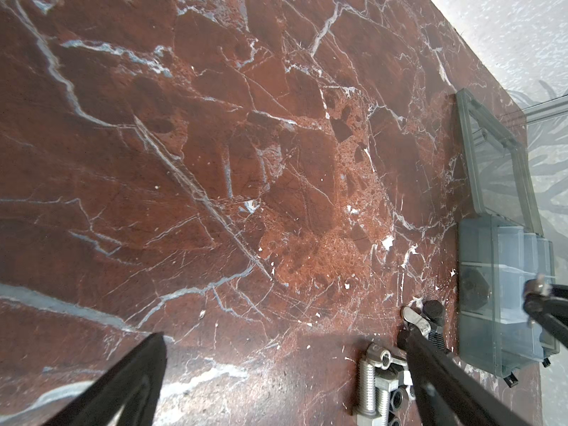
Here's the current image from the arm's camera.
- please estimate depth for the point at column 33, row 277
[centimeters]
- It's roughly 12 cm from the lens.
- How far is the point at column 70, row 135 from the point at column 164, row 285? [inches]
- roughly 4 in
